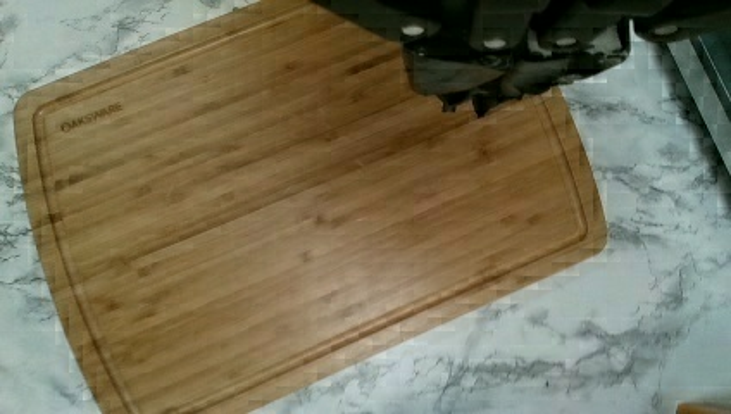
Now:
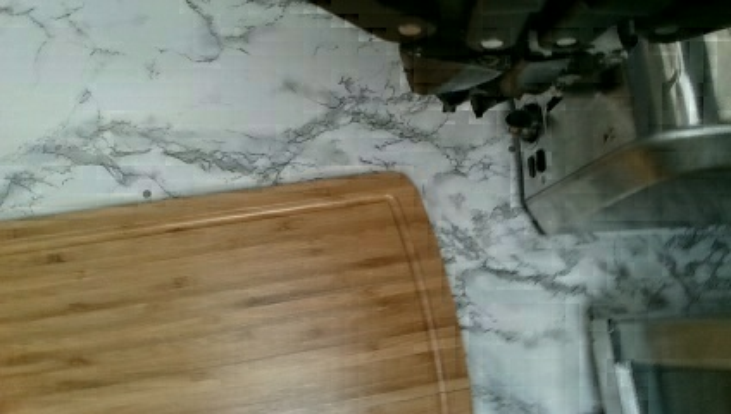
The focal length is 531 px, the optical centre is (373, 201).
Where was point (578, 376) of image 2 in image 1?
[653, 74]
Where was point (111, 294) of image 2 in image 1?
[236, 88]
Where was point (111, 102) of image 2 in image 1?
out of view
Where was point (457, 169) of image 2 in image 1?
out of view
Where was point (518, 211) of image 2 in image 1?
out of view
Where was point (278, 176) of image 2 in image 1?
out of view
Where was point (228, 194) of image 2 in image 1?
out of view
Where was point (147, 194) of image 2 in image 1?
[237, 8]
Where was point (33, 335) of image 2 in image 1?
[183, 135]
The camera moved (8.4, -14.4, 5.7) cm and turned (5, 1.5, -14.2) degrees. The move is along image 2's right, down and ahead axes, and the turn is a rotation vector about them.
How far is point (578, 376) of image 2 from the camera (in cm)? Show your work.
In image 1: (653, 74)
Lens distortion: small
Corrected for the turn = (653, 74) rotated by (-5, -1.5, 14.2) degrees = (649, 192)
Parallax in y = 192 − 376 = -184 px
Pixels from centre = 192 − 201 = -9 px
Depth = (focal length × move down − pixels from centre × move ahead) ÷ parallax = (531 × (-14.4) − (-9) × 5.7) ÷ (-184) = (-7646.4 − (-51.3)) ÷ (-184) = -7595.1 ÷ (-184) = 41.3 cm
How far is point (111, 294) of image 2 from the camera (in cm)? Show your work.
In image 1: (236, 88)
Lens distortion: small
Corrected for the turn = (236, 88) rotated by (-5, -1.5, 14.2) degrees = (250, 103)
Parallax in y = 103 − 294 = -191 px
Pixels from centre = 103 − 201 = -98 px
Depth = (focal length × move down − pixels from centre × move ahead) ÷ parallax = (531 × (-14.4) − (-98) × 5.7) ÷ (-191) = (-7646.4 − (-558.6)) ÷ (-191) = -7087.8 ÷ (-191) = 37.1 cm
